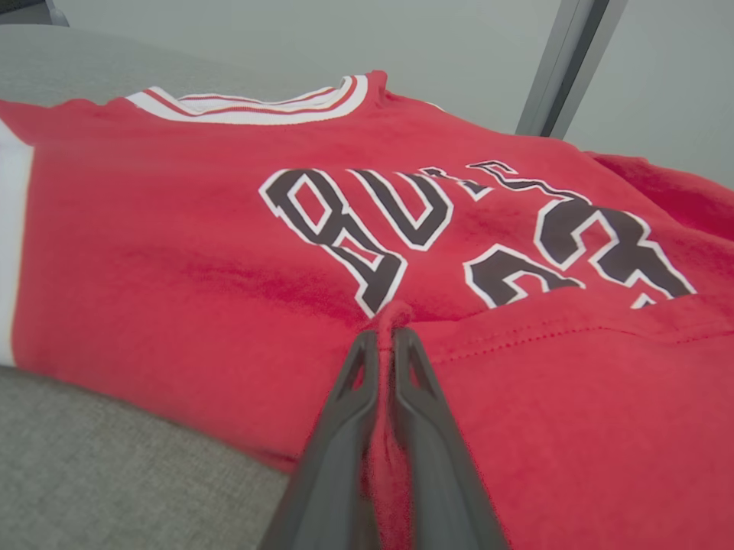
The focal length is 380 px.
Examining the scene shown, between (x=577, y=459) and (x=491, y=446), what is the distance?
20 millimetres

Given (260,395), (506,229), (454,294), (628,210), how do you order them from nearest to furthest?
(260,395), (454,294), (506,229), (628,210)

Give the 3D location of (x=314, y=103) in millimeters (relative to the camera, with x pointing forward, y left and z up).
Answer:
(232, 31, 101)

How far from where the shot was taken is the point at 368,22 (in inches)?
21.71

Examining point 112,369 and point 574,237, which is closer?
point 112,369

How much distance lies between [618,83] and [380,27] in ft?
1.05

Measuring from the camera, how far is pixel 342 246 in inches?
4.88

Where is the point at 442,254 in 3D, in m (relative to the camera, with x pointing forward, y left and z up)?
(0.129, -0.025, 0.007)

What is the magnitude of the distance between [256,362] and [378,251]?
5.3 cm

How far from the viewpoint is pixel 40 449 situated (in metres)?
0.09

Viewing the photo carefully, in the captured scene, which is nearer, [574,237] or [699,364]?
[699,364]

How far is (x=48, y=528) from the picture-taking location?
7.9 cm

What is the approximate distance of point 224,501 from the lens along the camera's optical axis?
0.09 metres

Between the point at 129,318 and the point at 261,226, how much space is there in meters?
0.05

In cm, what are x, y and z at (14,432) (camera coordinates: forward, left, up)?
(9.3, 9.1, -4.0)

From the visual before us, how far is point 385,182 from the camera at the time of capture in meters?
0.15

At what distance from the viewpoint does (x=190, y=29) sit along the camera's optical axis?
2.283 ft

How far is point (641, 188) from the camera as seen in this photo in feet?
0.65

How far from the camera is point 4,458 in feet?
0.29

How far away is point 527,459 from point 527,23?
541mm

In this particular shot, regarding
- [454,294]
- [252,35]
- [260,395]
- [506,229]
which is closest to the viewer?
[260,395]

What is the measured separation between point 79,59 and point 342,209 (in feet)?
1.02

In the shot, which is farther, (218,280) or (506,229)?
(506,229)
